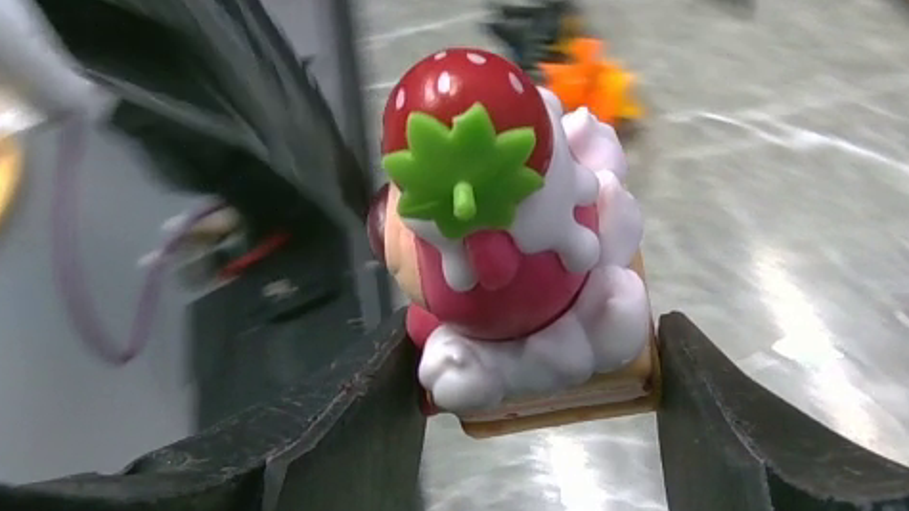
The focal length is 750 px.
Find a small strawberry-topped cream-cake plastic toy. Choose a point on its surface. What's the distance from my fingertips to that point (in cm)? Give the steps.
Where the fingertips would meet: pixel (540, 327), depth ~ 14.9 cm
Small strawberry-topped cream-cake plastic toy: pixel (504, 219), depth ~ 9.4 cm
Ahead = object depth - fingertip depth = 9.4 - 14.9 = -5.5 cm
Right of the fingertips ~ -0.3 cm
Down from the fingertips ~ -2.0 cm
Distance = sqrt(ahead**2 + right**2 + down**2) = sqrt((-5.5)**2 + (-0.3)**2 + (-2.0)**2) = 5.9 cm
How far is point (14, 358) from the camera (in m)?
0.556
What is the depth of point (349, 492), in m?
0.092
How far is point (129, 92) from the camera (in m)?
0.142
